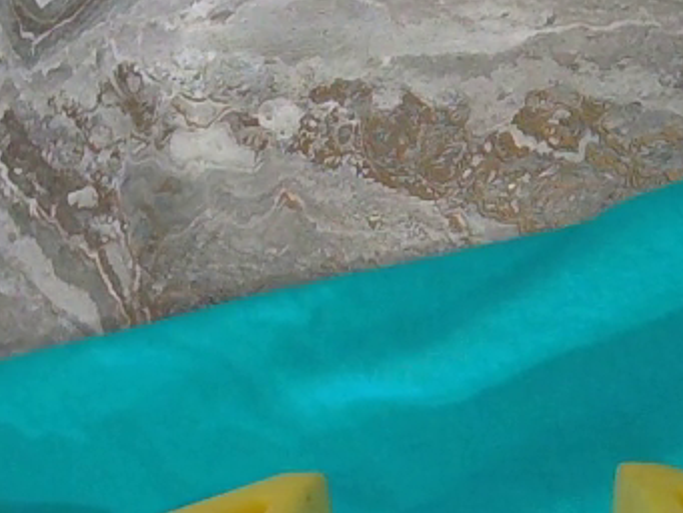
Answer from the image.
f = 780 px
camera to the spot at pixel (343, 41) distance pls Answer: around 23.3 cm
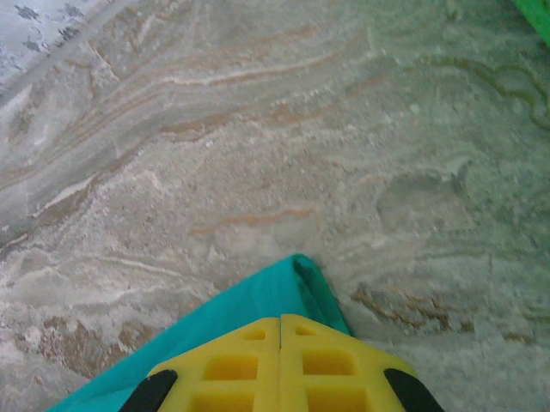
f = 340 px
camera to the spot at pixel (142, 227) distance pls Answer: around 18.4 cm
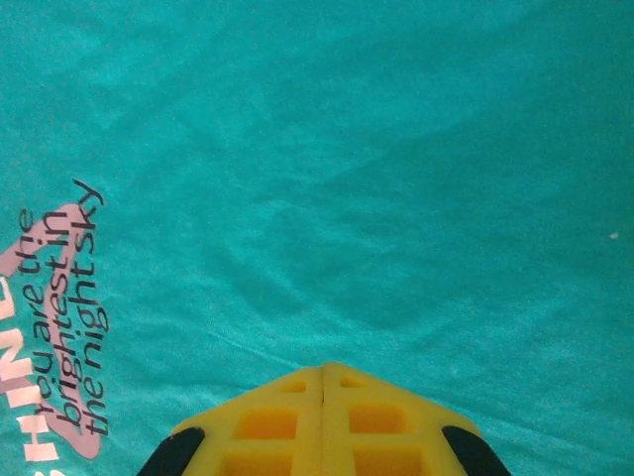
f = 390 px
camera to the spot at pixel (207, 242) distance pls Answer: around 15.7 cm
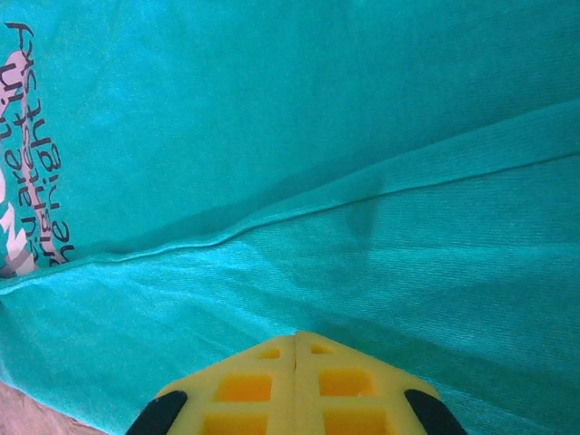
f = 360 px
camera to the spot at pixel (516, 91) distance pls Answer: around 6.9 cm
